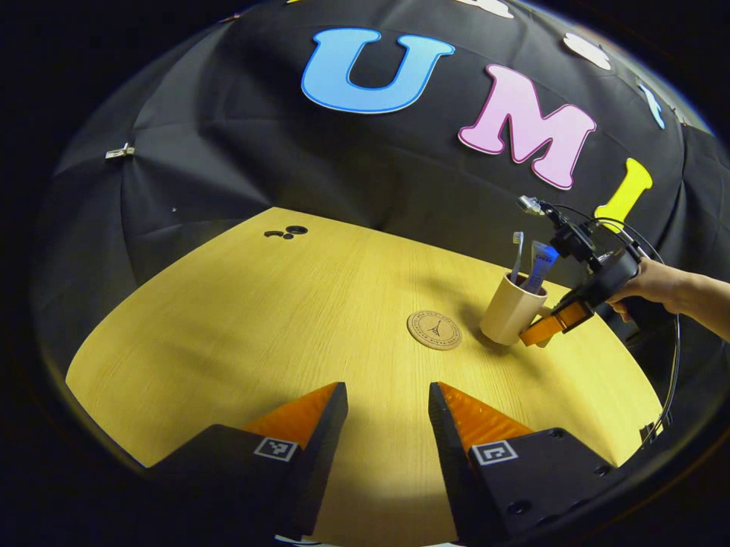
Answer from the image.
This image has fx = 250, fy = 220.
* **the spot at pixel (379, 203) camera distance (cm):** 62
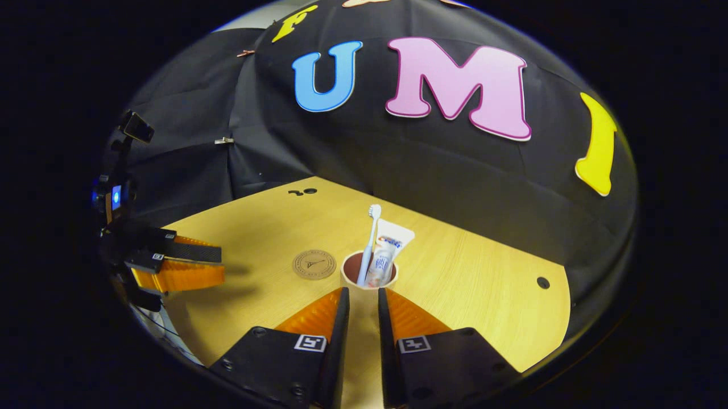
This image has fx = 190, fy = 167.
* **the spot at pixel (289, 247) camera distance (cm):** 36
